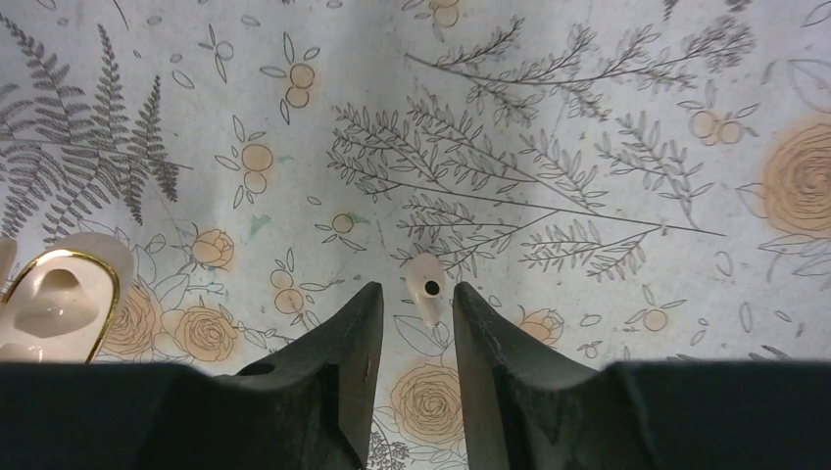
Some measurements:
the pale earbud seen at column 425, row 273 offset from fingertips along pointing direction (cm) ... 2
